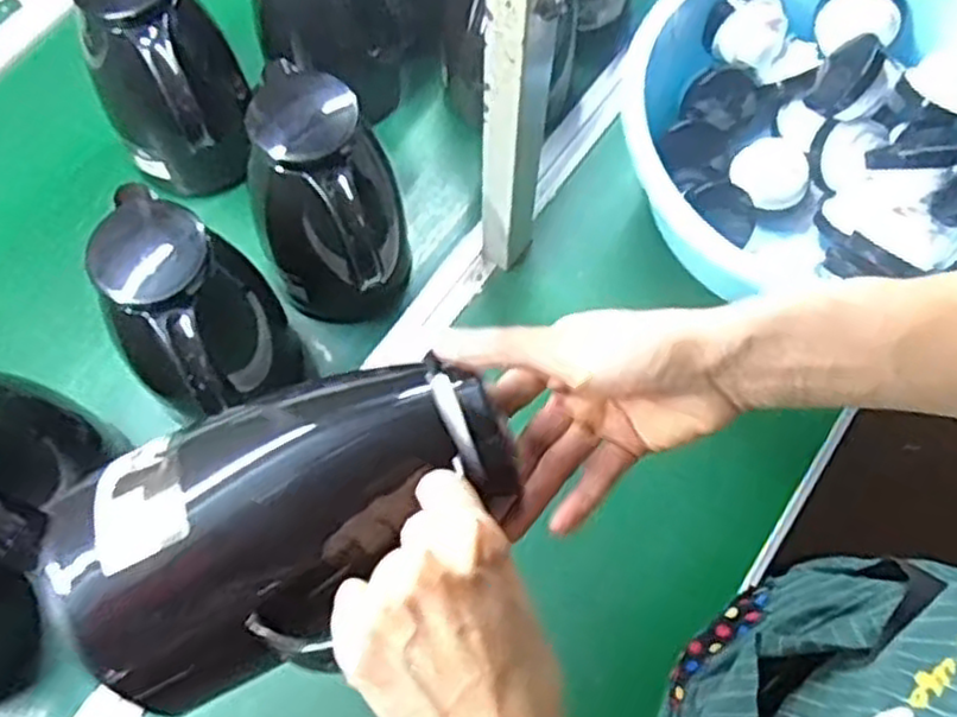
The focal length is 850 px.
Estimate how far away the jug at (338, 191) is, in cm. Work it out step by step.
Edge pixels: (282, 58), (338, 324)
Physical size ≈ 22.6 cm
Size in the image = √((338 − 282)² + (324 − 58)²) = 272 px
Distance = focal length × physical size / size in the image = 850 × 22.6 / 272 = 70.6 cm
